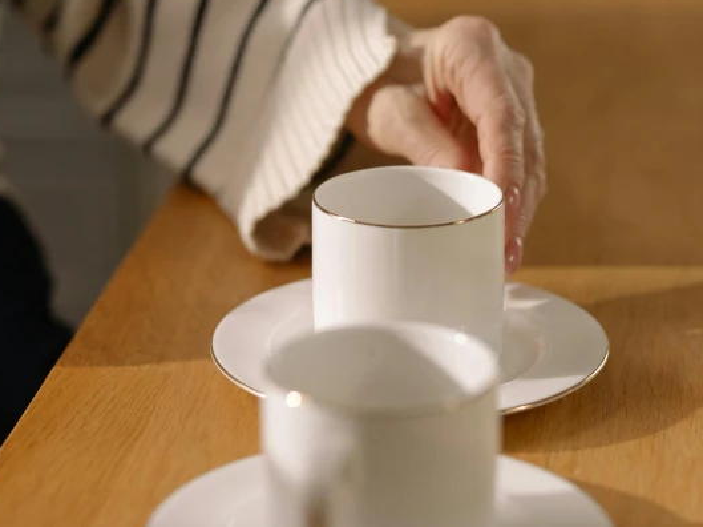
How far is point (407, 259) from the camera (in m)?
0.897
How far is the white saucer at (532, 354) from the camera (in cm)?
94.6
